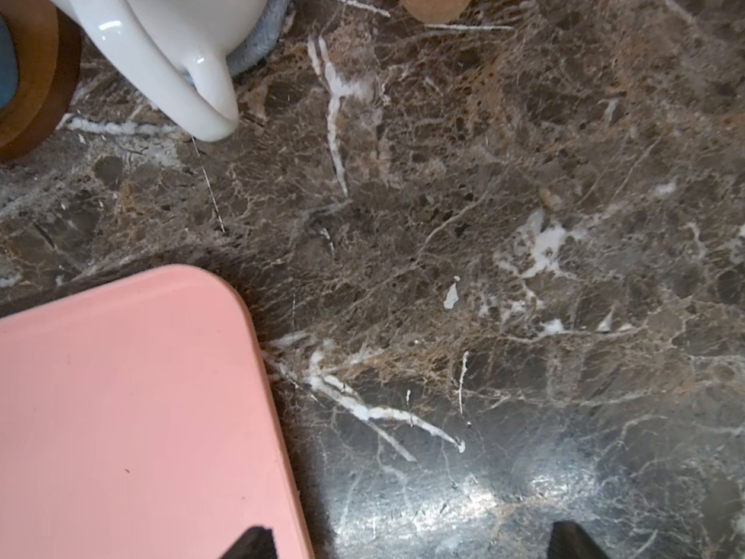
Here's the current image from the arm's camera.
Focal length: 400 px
How far to the side of the end effector does the grey-blue coaster near (269, 33) lie? I need it in mm. A rough figure will do. 64 mm to the left
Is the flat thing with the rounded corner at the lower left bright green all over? No, it's pink.
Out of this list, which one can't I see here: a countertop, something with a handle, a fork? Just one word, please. Fork
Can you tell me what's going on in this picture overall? The camera looks down at a glossy dark brown stone surface with white veins. A pink tray or board lies at the lower left, and a white handled cup or similar piece sits on something grey-blue at the top left, near a round-edged brown object. Two dark gripper tips poke in along the bottom edge, and much of the surface is clear.
